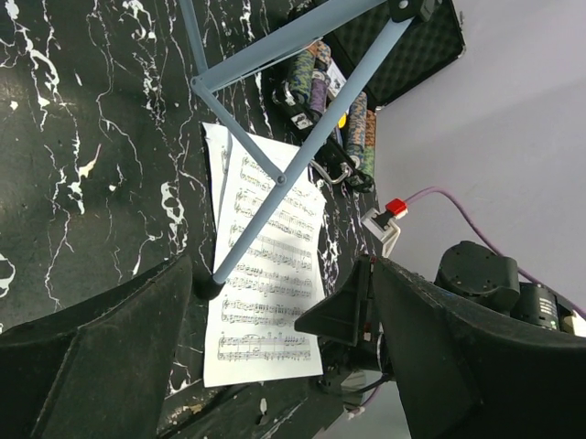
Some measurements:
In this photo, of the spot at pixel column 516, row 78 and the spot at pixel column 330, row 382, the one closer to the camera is the spot at pixel column 330, row 382.
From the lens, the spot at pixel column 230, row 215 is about 42 centimeters away.
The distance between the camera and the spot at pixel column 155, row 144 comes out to 36 centimeters.
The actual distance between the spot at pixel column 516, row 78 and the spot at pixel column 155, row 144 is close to 68 centimeters.
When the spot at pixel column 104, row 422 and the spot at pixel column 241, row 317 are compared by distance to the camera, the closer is the spot at pixel column 104, row 422.
